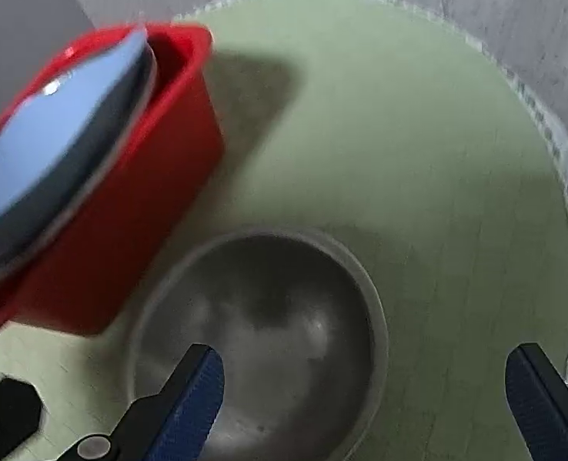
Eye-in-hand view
more distant: the surface at (529, 158) or the surface at (139, 4): the surface at (139, 4)
closer to camera (the surface at (405, 364) vs the surface at (365, 204)): the surface at (405, 364)
the surface at (547, 272) z-depth: 18 cm
deeper object, the surface at (250, 132) vs the surface at (395, 448): the surface at (250, 132)
the surface at (250, 132) / the surface at (547, 272) distance: 20 cm
